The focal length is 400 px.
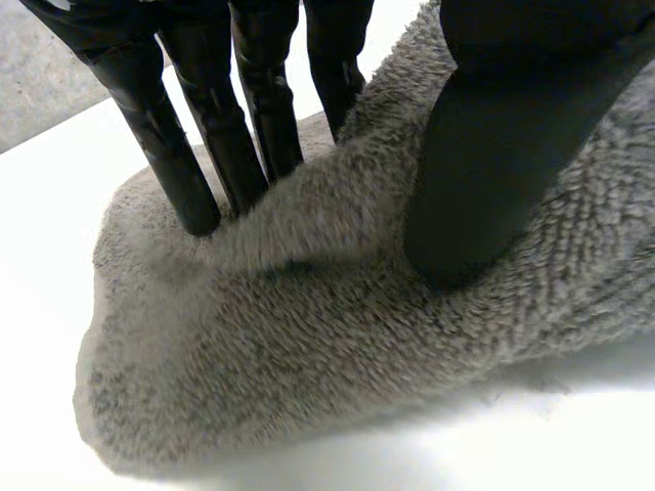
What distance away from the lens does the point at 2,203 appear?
39.1 cm

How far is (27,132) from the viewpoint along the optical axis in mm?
559
